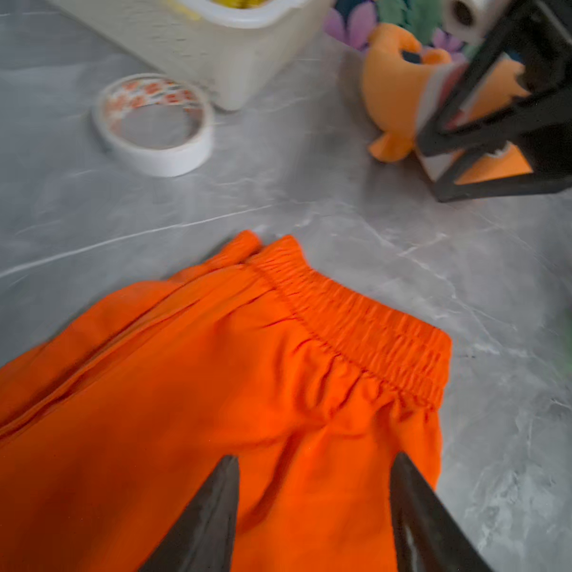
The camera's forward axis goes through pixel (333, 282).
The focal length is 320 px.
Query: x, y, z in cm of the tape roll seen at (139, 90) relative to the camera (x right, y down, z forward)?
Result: (-15.8, -16.7, 28.6)
